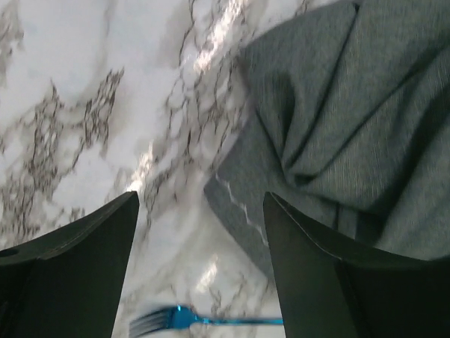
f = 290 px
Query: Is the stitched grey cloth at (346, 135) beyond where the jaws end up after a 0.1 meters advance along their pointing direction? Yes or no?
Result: no
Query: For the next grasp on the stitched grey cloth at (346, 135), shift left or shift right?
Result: right
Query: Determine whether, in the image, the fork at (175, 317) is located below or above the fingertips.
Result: below
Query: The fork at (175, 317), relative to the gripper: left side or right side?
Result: left
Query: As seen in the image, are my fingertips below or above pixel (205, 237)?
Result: above
